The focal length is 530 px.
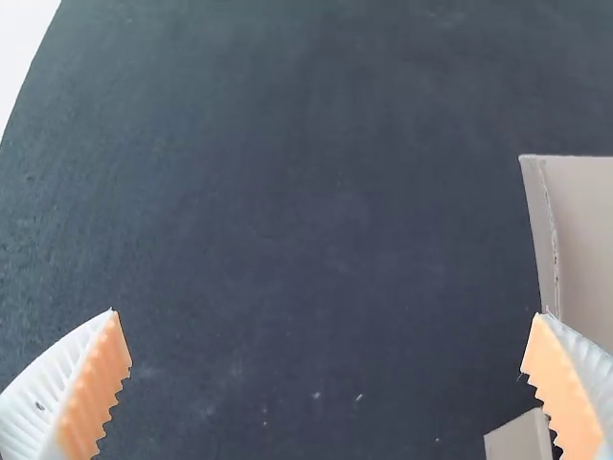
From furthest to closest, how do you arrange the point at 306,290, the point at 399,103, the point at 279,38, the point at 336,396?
the point at 279,38, the point at 399,103, the point at 306,290, the point at 336,396

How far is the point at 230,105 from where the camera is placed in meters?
0.438

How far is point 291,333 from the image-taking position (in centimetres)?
33.6

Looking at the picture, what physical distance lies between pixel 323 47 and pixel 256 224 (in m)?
0.211

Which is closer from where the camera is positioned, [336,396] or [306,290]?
[336,396]

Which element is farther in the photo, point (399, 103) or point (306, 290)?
point (399, 103)

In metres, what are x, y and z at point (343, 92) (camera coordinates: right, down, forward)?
(0.011, -0.129, 0.451)

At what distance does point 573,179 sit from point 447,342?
139mm

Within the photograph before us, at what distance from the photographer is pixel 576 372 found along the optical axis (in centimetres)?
9.9

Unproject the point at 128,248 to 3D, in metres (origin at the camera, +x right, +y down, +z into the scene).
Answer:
(-0.148, 0.007, 0.363)

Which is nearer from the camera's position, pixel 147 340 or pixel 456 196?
pixel 147 340

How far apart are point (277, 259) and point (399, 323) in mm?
94

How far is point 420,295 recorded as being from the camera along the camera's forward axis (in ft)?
1.156

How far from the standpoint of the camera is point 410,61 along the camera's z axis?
478mm

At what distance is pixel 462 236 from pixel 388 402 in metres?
0.136

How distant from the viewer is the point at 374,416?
309 mm

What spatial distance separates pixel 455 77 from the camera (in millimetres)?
470

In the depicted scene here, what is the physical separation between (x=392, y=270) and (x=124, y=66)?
1.098 feet

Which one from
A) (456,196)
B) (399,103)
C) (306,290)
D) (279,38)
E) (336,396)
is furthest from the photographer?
(279,38)

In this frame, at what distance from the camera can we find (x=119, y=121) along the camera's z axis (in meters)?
0.428

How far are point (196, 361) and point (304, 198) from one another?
0.473 ft

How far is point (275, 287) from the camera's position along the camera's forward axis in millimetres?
353

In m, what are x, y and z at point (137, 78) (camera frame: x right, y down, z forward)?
(-0.186, -0.156, 0.458)
